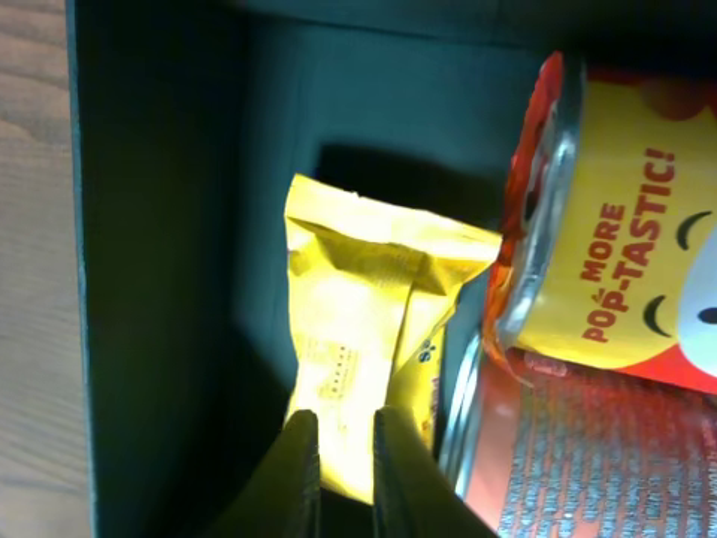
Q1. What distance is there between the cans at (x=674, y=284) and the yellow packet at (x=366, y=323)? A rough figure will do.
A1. about 8 cm

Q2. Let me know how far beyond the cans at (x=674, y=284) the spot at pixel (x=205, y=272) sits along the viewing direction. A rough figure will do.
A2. about 8 cm

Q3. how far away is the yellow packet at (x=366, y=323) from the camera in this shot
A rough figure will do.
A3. about 14 cm

